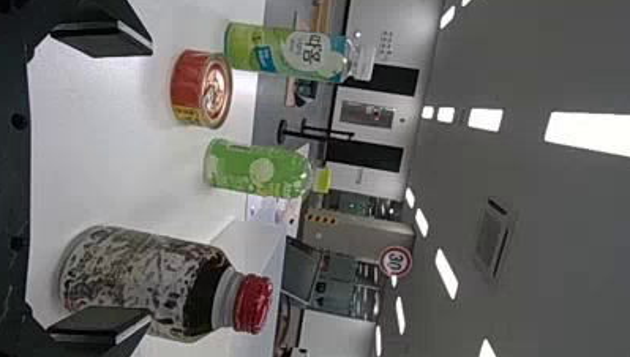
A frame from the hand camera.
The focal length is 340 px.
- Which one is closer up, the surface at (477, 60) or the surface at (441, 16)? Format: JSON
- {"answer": "surface at (477, 60)"}
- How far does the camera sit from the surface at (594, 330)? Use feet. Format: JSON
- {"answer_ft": 7.1}
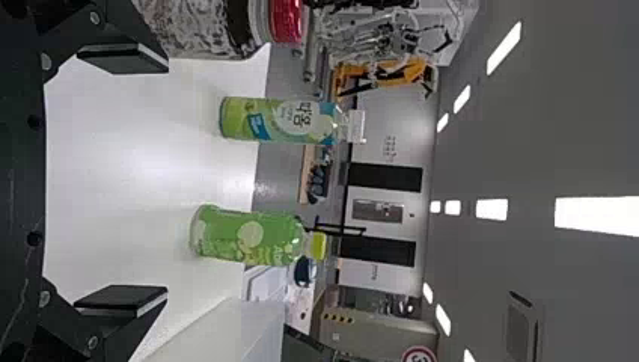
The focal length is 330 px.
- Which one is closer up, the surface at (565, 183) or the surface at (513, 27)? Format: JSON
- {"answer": "surface at (565, 183)"}
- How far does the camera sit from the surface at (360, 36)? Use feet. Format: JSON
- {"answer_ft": 13.2}
